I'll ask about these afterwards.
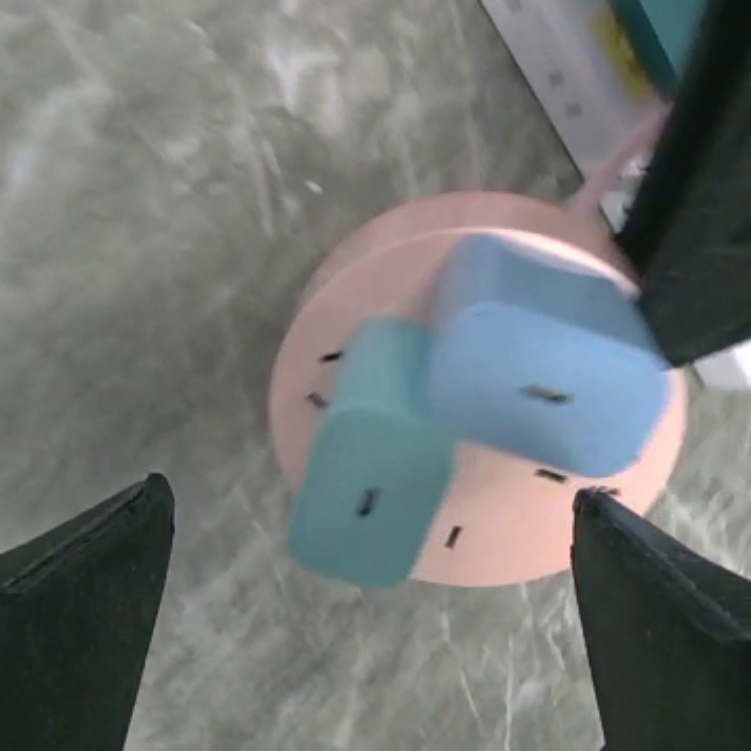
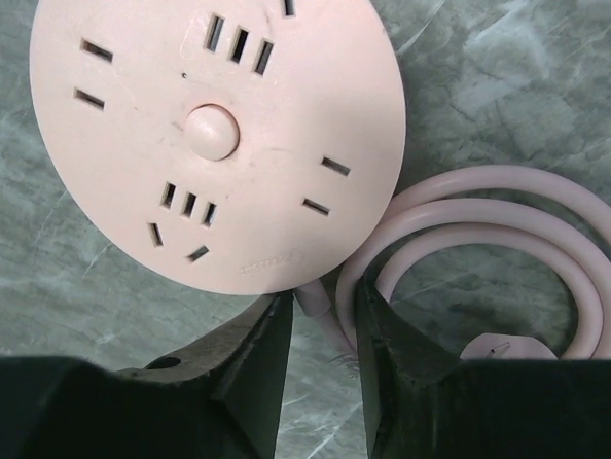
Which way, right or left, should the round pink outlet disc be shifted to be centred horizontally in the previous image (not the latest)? Left.
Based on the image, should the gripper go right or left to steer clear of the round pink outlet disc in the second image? Right.
